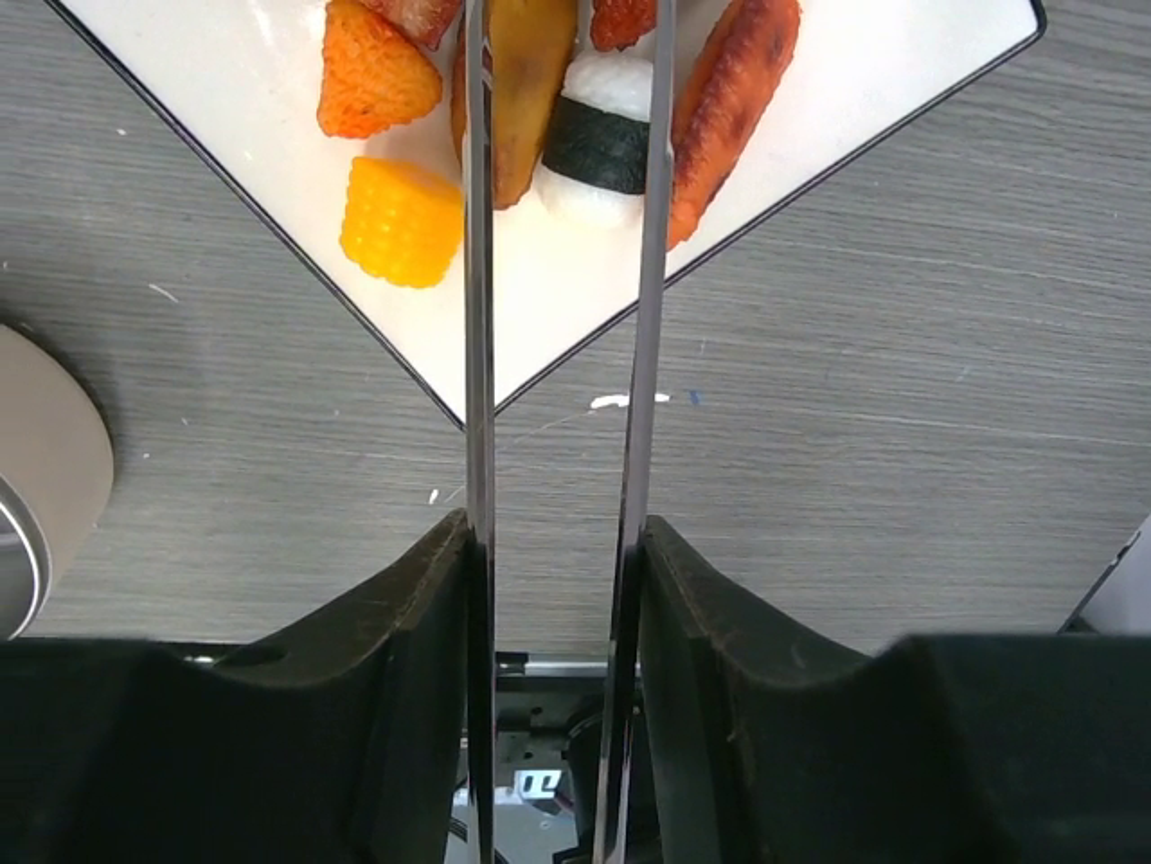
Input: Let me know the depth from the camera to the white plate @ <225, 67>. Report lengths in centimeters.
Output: The z-distance from the camera to the white plate @ <225, 67> is 18.9 centimetres.
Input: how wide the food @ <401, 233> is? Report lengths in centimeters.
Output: Measured across, the food @ <401, 233> comes to 3.3 centimetres.
